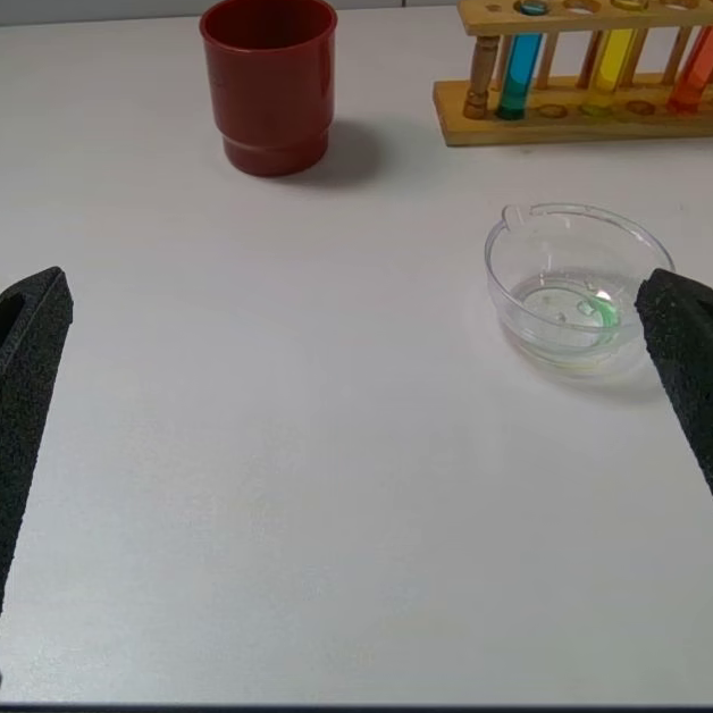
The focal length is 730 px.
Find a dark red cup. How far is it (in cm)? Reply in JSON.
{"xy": [269, 27], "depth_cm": 47.2}
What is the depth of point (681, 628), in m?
0.27
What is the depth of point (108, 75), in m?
0.57
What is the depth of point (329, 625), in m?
0.28
